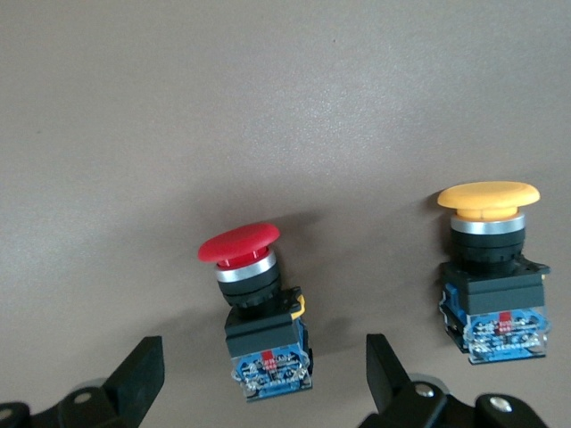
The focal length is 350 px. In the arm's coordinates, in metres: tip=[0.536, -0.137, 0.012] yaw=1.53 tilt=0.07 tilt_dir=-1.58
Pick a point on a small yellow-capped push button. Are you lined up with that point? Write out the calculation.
Small yellow-capped push button: pixel (486, 201)
Where the gripper would land: (264, 341)
Offset right in the picture ≈ 0.095 m
Offset up in the picture ≈ 0.067 m
Picture right, in the arm's axes = (cos(yaw), sin(yaw)) = (cos(1.53), sin(1.53)) = (0.041, 0.999)
Picture up, in the arm's axes = (-sin(yaw), cos(yaw)) = (-0.999, 0.041)
Move = offset right × picture right + offset up × picture up = 0.095 × (0.041, 0.999) + 0.067 × (-0.999, 0.041) = (-0.063, 0.098) m
Goal = tip + move = (0.536, -0.137) + (-0.063, 0.098) = (0.473, -0.039) m
Distance to move = √((-0.063)² + 0.098²) = 0.117 m
Lined up (within 0.02 m)? 0.117 ≥ 0.02, so no
